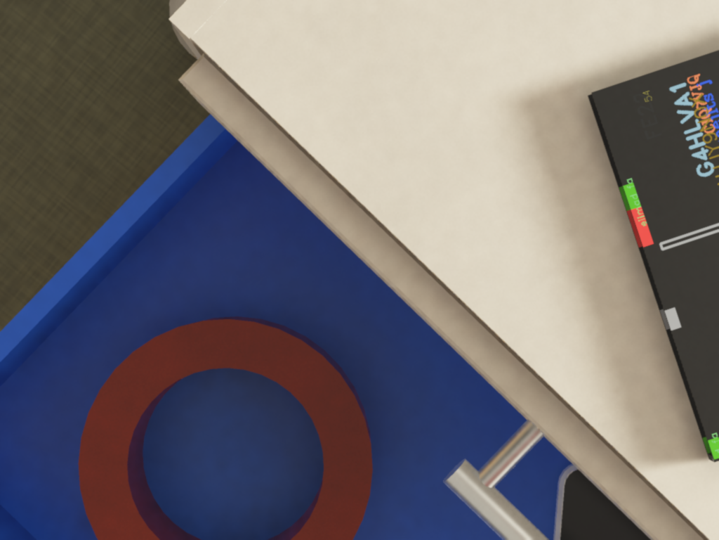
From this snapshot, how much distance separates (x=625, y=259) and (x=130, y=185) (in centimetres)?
50.3

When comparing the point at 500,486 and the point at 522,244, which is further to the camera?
the point at 500,486

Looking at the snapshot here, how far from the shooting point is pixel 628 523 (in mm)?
708

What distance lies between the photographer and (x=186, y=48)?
0.957m

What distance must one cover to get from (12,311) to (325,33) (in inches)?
19.68

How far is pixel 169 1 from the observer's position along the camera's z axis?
959mm

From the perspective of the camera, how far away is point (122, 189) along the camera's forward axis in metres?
0.996

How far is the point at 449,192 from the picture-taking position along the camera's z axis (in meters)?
0.543

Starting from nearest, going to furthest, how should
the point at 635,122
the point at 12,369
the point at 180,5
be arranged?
the point at 635,122
the point at 12,369
the point at 180,5

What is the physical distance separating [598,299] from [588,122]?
0.056m

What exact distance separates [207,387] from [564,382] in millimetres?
216

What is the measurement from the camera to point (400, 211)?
1.781 feet

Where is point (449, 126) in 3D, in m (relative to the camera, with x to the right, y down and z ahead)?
(0.028, -0.045, 0.543)

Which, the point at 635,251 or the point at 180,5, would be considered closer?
the point at 635,251

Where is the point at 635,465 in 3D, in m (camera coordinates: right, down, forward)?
(0.087, 0.061, 0.542)

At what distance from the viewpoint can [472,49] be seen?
54.3 cm

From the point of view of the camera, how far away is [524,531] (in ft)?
1.922

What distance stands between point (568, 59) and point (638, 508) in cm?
14.4

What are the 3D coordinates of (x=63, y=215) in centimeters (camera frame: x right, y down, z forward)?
(-17.0, -3.1, 99.6)

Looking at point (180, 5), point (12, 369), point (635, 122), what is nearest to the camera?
point (635, 122)

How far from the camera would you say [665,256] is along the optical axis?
0.533m

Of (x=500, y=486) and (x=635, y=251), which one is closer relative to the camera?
(x=635, y=251)

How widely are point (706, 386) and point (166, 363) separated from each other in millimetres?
227
